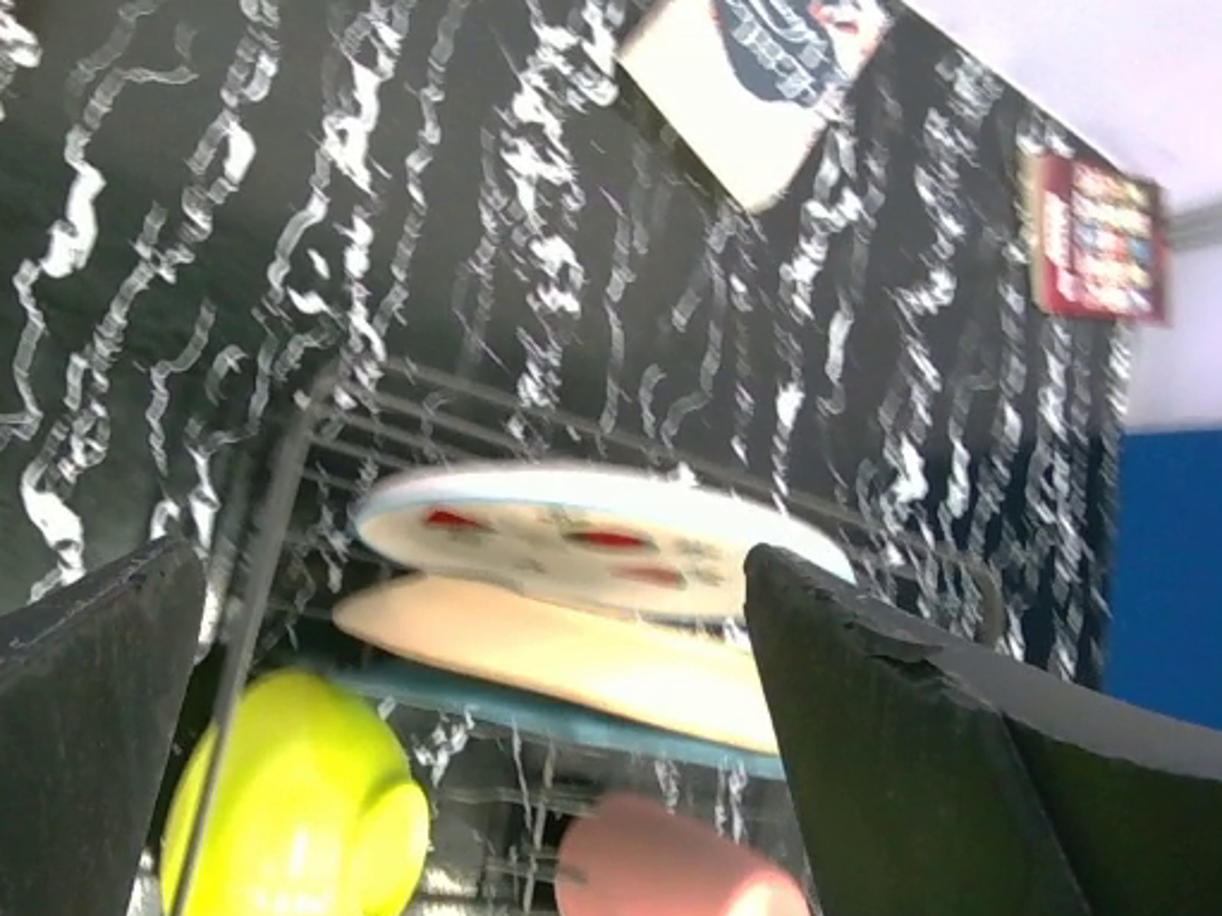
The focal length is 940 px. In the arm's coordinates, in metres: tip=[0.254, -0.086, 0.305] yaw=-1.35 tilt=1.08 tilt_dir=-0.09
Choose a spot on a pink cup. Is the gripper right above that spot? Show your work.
Pink cup: pixel (658, 895)
Going straight down, the gripper lands at: (149, 561)
Error right in the picture ≈ 0.204 m
Error up in the picture ≈ -0.143 m
Picture right, in the arm's axes = (cos(yaw), sin(yaw)) = (cos(-1.35), sin(-1.35)) = (0.219, -0.976)
Picture up, in the arm's axes = (-sin(yaw), cos(yaw)) = (0.976, 0.219)
Move = error right × picture right + error up × picture up = 0.204 × (0.219, -0.976) + (-0.143) × (0.976, 0.219) = (-0.095, -0.230) m
Goal = tip + move = (0.254, -0.086) + (-0.095, -0.230) = (0.159, -0.316) m
Distance to move = √((-0.095)² + (-0.230)²) = 0.249 m
Lined up (within 0.02 m)? 0.249 ≥ 0.02, so no
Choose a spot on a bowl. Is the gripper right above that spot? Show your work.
Bowl: pixel (312, 852)
Going straight down, the gripper lands at: (149, 561)
Error right in the picture ≈ 0.038 m
Error up in the picture ≈ -0.097 m
Picture right, in the arm's axes = (cos(yaw), sin(yaw)) = (cos(-1.35), sin(-1.35)) = (0.219, -0.976)
Picture up, in the arm's axes = (-sin(yaw), cos(yaw)) = (0.976, 0.219)
Move = error right × picture right + error up × picture up = 0.038 × (0.219, -0.976) + (-0.097) × (0.976, 0.219) = (-0.086, -0.058) m
Goal = tip + move = (0.254, -0.086) + (-0.086, -0.058) = (0.168, -0.144) m
Distance to move = √((-0.086)² + (-0.058)²) = 0.104 m
Lined up (within 0.02 m)? 0.104 ≥ 0.02, so no
